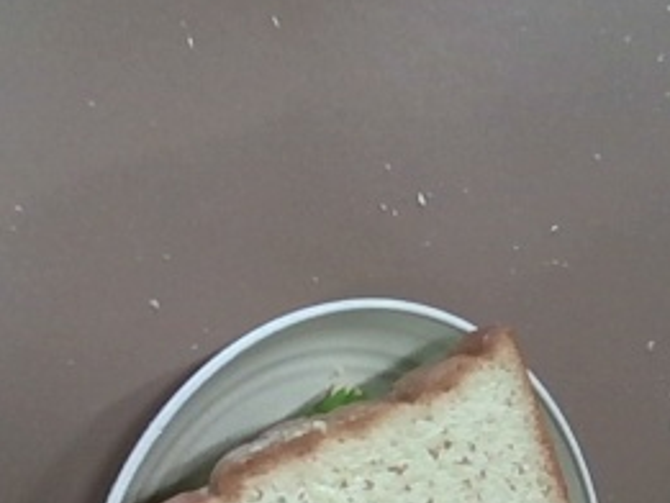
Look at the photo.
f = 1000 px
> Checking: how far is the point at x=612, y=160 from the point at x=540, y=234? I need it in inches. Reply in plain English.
Roughly 2.2 in in a straight line.
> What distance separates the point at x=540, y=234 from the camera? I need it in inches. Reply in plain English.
15.4 in or so.
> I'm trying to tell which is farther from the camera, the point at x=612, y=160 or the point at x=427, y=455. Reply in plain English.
The point at x=612, y=160 is further.
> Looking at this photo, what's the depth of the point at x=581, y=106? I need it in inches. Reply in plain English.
The depth is 16.3 in.
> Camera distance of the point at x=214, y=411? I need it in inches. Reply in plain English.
Looks like 11.4 in.
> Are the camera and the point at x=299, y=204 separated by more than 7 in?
Yep.
